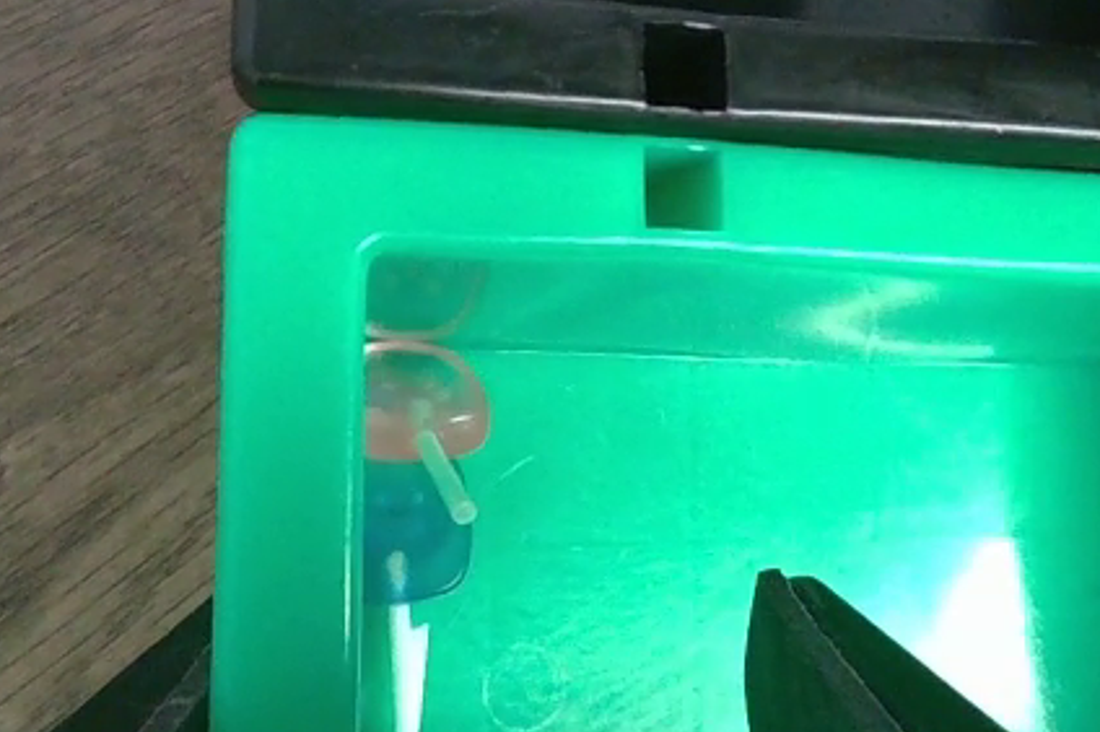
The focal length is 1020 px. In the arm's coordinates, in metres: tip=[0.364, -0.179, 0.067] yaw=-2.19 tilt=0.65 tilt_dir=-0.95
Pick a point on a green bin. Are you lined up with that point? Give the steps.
Green bin: at (1020, 406)
Going straight down, the gripper lands at: (454, 590)
Error right in the image ≈ 0.090 m
Error up in the image ≈ 0.022 m
Image right, in the arm's axes = (cos(yaw), sin(yaw)) = (cos(-2.19), sin(-2.19)) = (-0.580, -0.814)
Image up, in the arm's axes = (-sin(yaw), cos(yaw)) = (0.814, -0.580)
Move = error right × image right + error up × image up = 0.090 × (-0.580, -0.814) + 0.022 × (0.814, -0.580) = (-0.034, -0.086) m
New position = tip + move = (0.364, -0.179) + (-0.034, -0.086) = (0.330, -0.265) m
Distance to move = √((-0.034)² + (-0.086)²) = 0.092 m
Lined up (within 0.02 m)? 0.092 ≥ 0.02, so no
